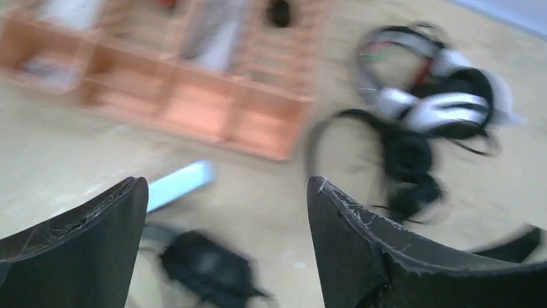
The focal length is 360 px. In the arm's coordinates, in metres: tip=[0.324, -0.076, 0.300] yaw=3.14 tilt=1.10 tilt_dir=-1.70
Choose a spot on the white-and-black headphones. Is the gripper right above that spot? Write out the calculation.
White-and-black headphones: at (449, 107)
Spot straight below the gripper: (180, 204)
Gap right in the picture ≈ 0.325 m
Gap up in the picture ≈ 0.118 m
Picture right, in the arm's axes = (cos(yaw), sin(yaw)) = (cos(3.14), sin(3.14)) = (-1.000, 0.002)
Picture up, in the arm's axes = (-sin(yaw), cos(yaw)) = (-0.002, -1.000)
Move = gap right × picture right + gap up × picture up = 0.325 × (-1.000, 0.002) + 0.118 × (-0.002, -1.000) = (-0.325, -0.117) m
Target = tip + move = (0.324, -0.076) + (-0.325, -0.117) = (-0.001, -0.193) m
Length of the move = √((-0.325)² + (-0.117)²) = 0.345 m
Lined up (within 0.02 m)? 0.345 ≥ 0.02, so no
